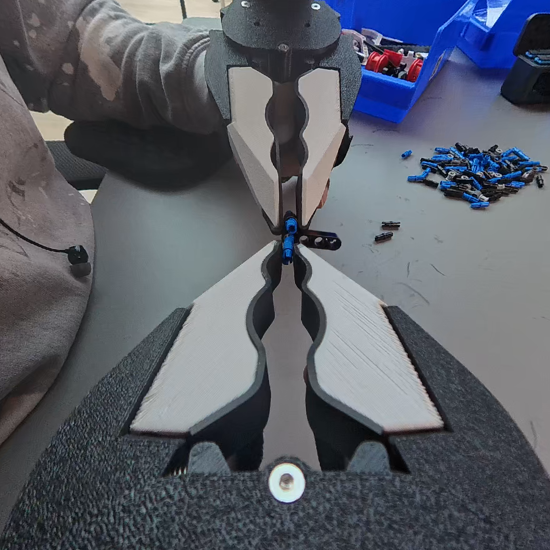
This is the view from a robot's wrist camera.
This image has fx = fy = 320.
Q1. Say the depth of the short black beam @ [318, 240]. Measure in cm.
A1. Roughly 16.8 centimetres from the viewpoint.

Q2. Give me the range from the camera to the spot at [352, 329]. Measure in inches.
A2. 3.4 inches or so.

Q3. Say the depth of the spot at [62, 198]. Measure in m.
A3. Depth: 0.272 metres.

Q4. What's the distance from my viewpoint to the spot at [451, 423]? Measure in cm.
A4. Roughly 6.3 centimetres.

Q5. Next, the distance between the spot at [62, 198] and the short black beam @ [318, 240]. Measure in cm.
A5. Around 22.7 centimetres, point to point.

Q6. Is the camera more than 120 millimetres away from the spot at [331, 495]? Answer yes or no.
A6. No

